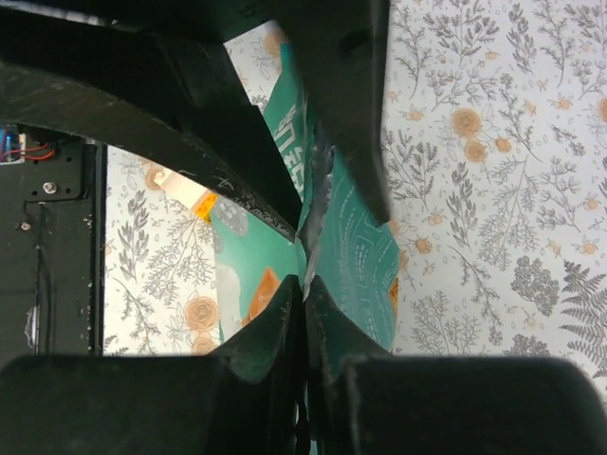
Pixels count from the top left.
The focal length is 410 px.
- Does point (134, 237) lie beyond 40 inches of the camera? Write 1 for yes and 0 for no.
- 0
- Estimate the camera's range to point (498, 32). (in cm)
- 56.2 centimeters
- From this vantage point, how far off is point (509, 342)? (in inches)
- 18.9 inches
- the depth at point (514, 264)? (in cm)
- 49.9 centimeters
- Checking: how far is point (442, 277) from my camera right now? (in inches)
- 19.5 inches
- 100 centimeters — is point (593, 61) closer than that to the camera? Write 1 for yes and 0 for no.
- 1
